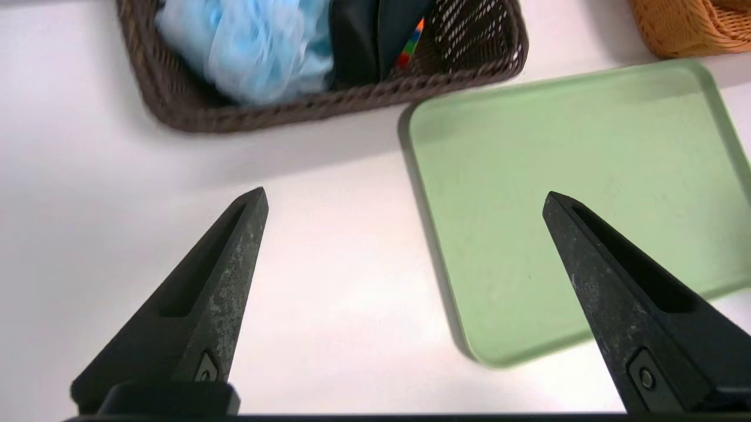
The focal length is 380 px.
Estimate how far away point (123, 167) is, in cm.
34.0
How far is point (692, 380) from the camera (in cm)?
6.5
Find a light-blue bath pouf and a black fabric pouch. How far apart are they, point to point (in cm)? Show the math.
Light-blue bath pouf: at (257, 47), depth ≈ 27.0 cm
Black fabric pouch: at (369, 34), depth ≈ 27.8 cm
Difference across the image ≈ 8.1 cm
Depth difference = 27.8 − 27.0 = 0.8 cm
Distance = √(difference across the image² + depth difference²) = √(8.1² + 0.8²) = 8.1 cm
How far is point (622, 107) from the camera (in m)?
0.43
